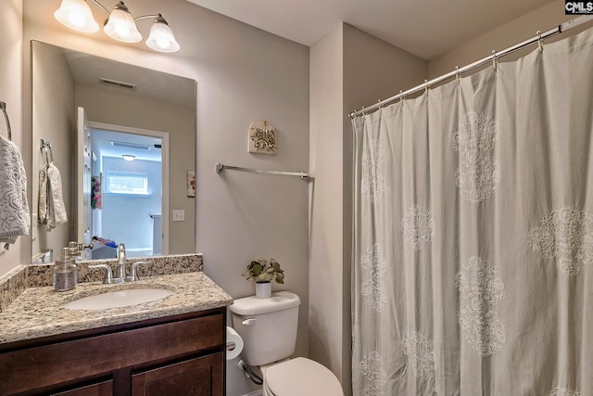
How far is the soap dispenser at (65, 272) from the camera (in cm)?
121.2
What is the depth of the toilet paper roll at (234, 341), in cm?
135.9
